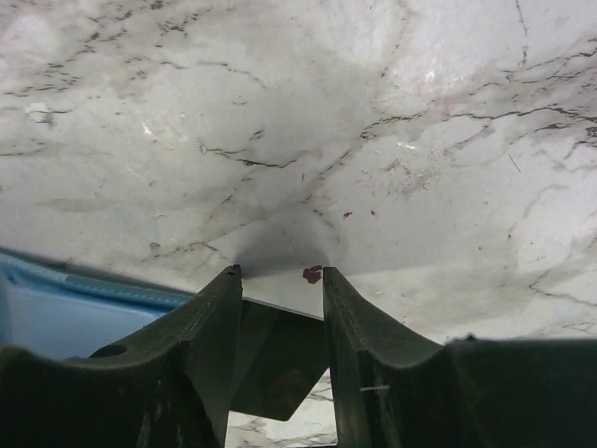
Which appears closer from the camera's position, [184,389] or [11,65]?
[184,389]

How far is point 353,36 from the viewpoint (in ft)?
0.344

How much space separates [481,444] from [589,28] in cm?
12.0

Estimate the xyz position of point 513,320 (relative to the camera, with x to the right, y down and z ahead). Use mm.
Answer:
(94, 42, 171)

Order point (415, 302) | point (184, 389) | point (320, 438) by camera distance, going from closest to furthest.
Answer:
point (184, 389)
point (415, 302)
point (320, 438)

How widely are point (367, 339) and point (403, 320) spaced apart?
9.6 cm

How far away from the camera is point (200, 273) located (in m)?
0.153

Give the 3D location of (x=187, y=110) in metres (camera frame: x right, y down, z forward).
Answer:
(-0.033, -0.034, 0.116)

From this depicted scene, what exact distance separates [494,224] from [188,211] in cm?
10.9

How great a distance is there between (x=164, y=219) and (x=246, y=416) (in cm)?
13.4

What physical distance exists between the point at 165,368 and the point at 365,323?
4.8 cm

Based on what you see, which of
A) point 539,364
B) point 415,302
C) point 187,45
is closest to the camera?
point 539,364

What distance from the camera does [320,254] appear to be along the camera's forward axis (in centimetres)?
14.8

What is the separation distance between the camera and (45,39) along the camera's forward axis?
0.105 metres

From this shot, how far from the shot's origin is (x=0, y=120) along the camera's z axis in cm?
11.7

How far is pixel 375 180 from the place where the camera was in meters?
0.130

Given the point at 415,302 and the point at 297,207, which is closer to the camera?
the point at 297,207

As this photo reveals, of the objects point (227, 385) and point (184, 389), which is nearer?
point (184, 389)

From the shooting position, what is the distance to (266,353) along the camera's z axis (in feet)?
0.599

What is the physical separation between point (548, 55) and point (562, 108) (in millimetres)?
18

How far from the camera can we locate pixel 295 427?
0.222m

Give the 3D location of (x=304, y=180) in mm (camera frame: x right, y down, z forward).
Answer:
(2, -14, 130)

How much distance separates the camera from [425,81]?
0.367 feet
